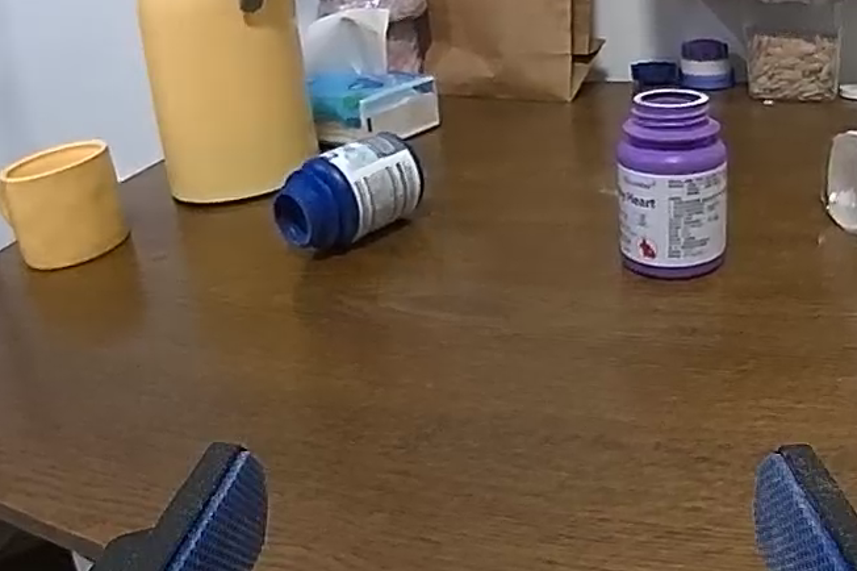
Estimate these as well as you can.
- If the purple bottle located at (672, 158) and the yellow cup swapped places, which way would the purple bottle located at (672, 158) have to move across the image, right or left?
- Left
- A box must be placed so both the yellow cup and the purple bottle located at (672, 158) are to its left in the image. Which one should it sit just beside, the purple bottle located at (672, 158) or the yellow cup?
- The purple bottle
